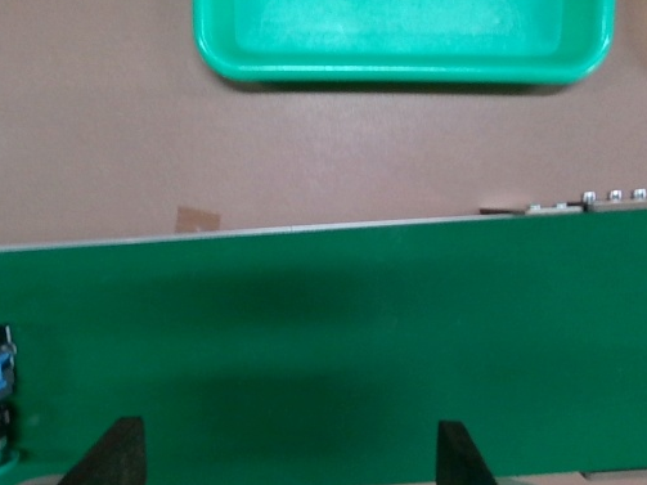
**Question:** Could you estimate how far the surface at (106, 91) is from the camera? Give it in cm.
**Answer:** 32.6 cm.

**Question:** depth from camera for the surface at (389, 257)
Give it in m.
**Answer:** 0.266 m.

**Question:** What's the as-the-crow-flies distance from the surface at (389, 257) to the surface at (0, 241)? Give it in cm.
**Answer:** 26.3 cm.

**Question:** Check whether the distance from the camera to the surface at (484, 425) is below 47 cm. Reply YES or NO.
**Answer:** YES.

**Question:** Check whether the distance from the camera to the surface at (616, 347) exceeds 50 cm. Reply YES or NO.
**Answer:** NO.

